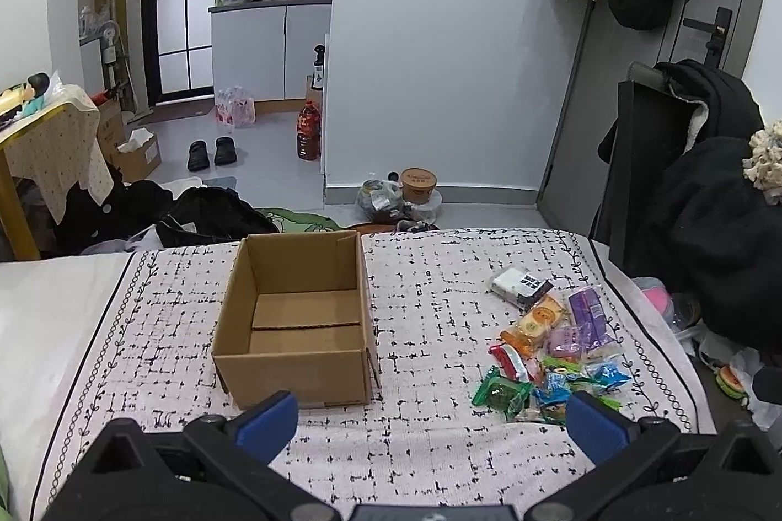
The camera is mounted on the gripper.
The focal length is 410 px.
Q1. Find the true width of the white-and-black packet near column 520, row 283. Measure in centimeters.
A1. 7.1 centimeters

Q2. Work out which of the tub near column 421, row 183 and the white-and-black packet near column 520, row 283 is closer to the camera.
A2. the white-and-black packet

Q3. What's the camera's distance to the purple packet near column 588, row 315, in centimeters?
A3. 53.5 centimeters

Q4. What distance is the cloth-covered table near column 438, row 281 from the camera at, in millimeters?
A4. 597 millimeters

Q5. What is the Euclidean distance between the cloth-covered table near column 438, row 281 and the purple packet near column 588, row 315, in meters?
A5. 0.220 meters

